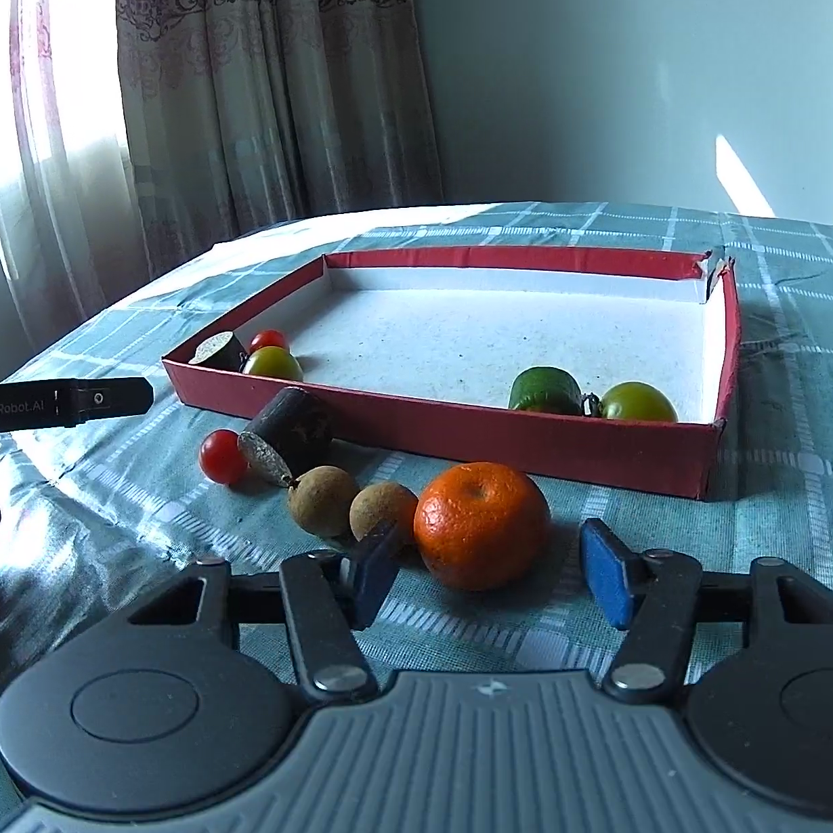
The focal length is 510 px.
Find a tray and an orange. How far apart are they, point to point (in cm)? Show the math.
Tray: pixel (414, 343), depth ≈ 30.9 cm
Orange: pixel (482, 517), depth ≈ 14.6 cm
Offset in the image plane ≈ 8.5 cm
Depth offset = 30.9 − 14.6 = 16.3 cm
Total distance = √(offset in the image plane² + depth offset²) = √(8.5² + 16.3²) = 18.4 cm
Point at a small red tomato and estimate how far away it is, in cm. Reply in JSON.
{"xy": [223, 462], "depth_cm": 20.9}
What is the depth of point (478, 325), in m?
0.319
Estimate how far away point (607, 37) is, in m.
0.865
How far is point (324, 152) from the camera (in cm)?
99.8
